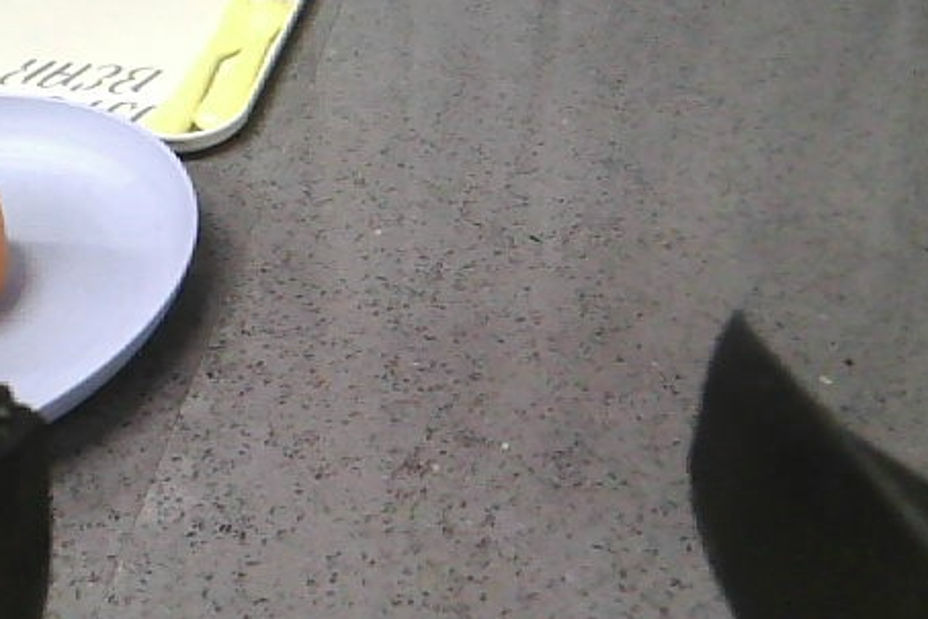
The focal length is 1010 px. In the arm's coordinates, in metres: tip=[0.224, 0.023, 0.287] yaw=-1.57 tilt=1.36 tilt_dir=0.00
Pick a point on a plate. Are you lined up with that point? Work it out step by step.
Plate: at (105, 236)
Spot straight below the gripper: below the image
Error right in the image ≈ -0.112 m
Error up in the image ≈ 0.264 m
Image right, in the arm's axes = (cos(yaw), sin(yaw)) = (cos(-1.57), sin(-1.57)) = (0.001, -1.000)
Image up, in the arm's axes = (-sin(yaw), cos(yaw)) = (1.000, 0.001)
Move = error right · image right + error up · image up = -0.112 · (0.001, -1.000) + 0.264 · (1.000, 0.001) = (0.264, 0.112) m
Goal = tip + move = (0.224, 0.023) + (0.264, 0.112) = (0.488, 0.135) m
Distance to move = √(0.264² + 0.112²) = 0.287 m
Lined up (within 0.02 m)? 0.287 ≥ 0.02, so no
